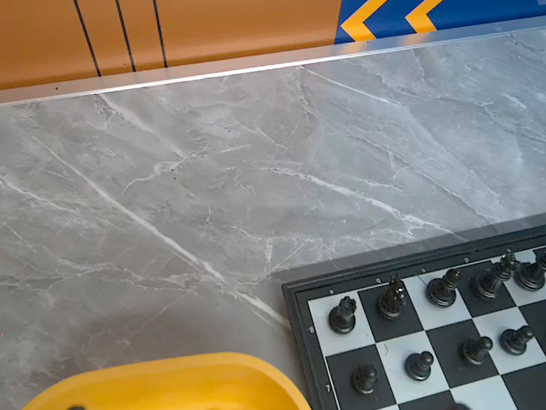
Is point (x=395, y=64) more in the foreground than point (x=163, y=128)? no
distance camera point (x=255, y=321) 317mm
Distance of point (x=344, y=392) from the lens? 273mm
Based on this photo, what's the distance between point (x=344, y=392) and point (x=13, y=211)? 289mm
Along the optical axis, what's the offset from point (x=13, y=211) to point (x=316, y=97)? 86mm
